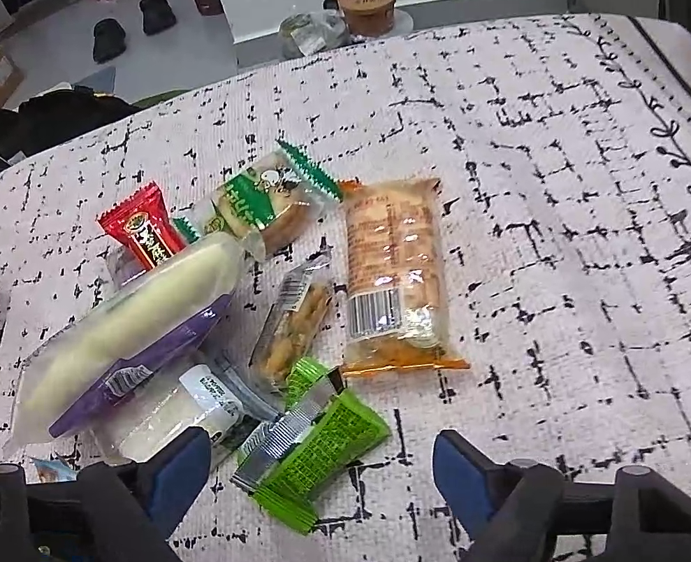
distance from camera to the surface at (608,338) = 7.5 in.
depth at the surface at (57,382) = 7.6 in.
viewer distance to the surface at (207,379) = 8.1 in.
camera depth of the surface at (98,454) = 8.8 in.
